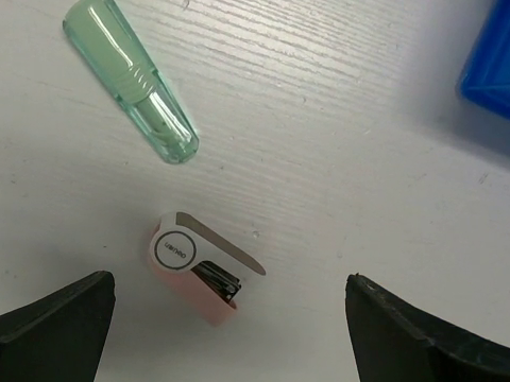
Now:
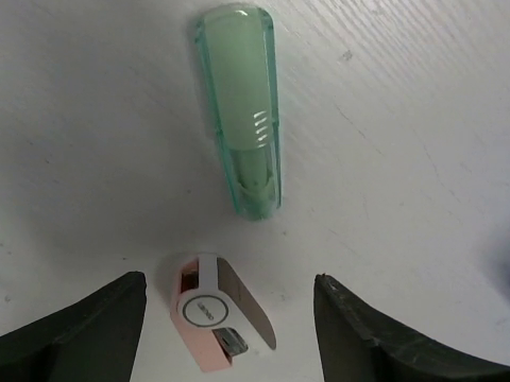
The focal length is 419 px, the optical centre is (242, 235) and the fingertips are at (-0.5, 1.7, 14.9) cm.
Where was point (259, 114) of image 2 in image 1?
[133, 66]
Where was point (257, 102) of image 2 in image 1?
[128, 58]
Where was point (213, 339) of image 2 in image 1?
[199, 281]
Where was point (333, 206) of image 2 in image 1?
[247, 126]
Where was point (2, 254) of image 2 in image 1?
[10, 280]
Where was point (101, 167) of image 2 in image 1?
[52, 169]
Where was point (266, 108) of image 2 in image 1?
[137, 61]
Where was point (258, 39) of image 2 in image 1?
[108, 13]
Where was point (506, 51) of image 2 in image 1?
out of view
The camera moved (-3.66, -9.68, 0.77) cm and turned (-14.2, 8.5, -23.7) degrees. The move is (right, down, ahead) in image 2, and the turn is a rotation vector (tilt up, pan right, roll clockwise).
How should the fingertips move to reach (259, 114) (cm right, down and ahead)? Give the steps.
Match in image 1: (133, 66)
Lens distortion: small
With the camera's turn undone = (133, 66) rotated by (14.2, -8.5, 23.7) degrees = (161, -132)
Shift in y = -132 - 114 = -246 px
Pixels from centre = -132 - 235 = -367 px
Depth = (focal length * move down - pixels from centre * move ahead) / shift = (419 * (-9.68) - (-367) * 0.77) / (-246) = (-4055.92 - (-282.59)) / (-246) = -3773.33 / (-246) = 15.3 cm
Right of the camera = (x - centre x) * depth / focal length = (259 - 242) * 15.3 / 419 = 0.6 cm
Down from the camera = (y - centre y) * depth / focal length = (114 - 235) * 15.3 / 419 = -4.4 cm
Offset = (right, down, depth) - fingertips = (0.6, -4.4, 15.3) - (-0.5, 1.7, 14.9) = (1.1, -6.1, 0.4) cm
Between the fingers? no
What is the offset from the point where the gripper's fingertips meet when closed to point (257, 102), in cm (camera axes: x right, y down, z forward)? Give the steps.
Match in image 1: (128, 58)
Lens distortion: small
With the camera's turn undone = (128, 58) rotated by (14.2, -8.5, 23.7) degrees = (158, -146)
Shift in y = -146 - 102 = -248 px
Pixels from centre = -146 - 235 = -381 px
Depth = (focal length * move down - pixels from centre * move ahead) / shift = (419 * (-9.68) - (-381) * 0.77) / (-248) = (-4055.92 - (-293.37)) / (-248) = -3762.55 / (-248) = 15.2 cm
Right of the camera = (x - centre x) * depth / focal length = (257 - 242) * 15.2 / 419 = 0.5 cm
Down from the camera = (y - centre y) * depth / focal length = (102 - 235) * 15.2 / 419 = -4.8 cm
Offset = (right, down, depth) - fingertips = (0.5, -4.8, 15.2) - (-0.5, 1.7, 14.9) = (1.0, -6.5, 0.3) cm
Between the fingers? no
